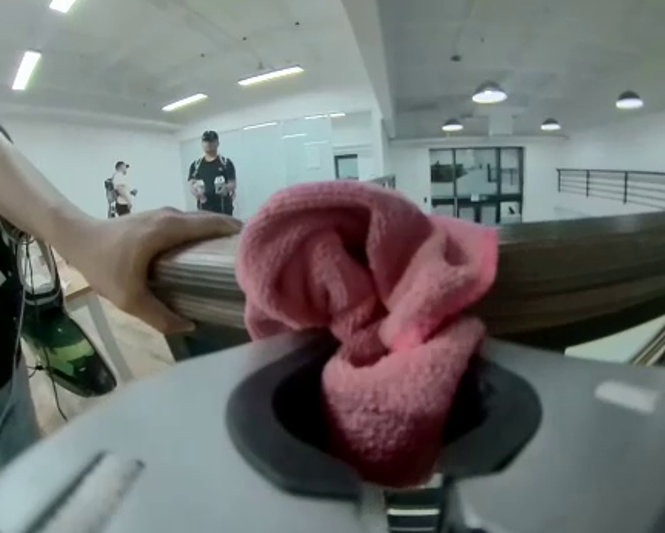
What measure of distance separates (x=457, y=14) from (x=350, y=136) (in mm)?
4474

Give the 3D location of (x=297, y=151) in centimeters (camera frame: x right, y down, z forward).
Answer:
(-78.0, -233.2, 439.8)

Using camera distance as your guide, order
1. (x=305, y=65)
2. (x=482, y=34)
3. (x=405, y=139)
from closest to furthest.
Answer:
(x=482, y=34), (x=305, y=65), (x=405, y=139)

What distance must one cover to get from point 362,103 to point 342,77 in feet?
2.436

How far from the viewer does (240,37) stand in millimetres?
2644

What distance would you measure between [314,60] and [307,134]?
5.116 ft

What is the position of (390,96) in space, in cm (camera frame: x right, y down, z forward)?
(72.8, -226.2, 246.8)

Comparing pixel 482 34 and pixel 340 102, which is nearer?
pixel 482 34

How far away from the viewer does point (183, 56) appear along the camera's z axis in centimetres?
287.9

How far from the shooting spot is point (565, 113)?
11.991 feet

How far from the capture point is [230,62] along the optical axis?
3.356 meters

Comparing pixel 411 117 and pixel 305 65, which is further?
pixel 411 117

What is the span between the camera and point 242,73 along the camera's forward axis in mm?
3886

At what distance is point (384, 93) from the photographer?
2.340 m

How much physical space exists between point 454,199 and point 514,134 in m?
3.058

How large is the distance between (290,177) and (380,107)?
2423mm

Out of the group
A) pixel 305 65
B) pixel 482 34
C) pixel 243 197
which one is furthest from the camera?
pixel 243 197

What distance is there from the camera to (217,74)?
373.7cm

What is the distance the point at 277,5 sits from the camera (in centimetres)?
194.5

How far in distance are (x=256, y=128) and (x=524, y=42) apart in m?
5.854

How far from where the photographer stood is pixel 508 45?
7.193 feet

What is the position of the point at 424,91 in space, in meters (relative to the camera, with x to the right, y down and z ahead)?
(2.342, -4.548, 4.598)
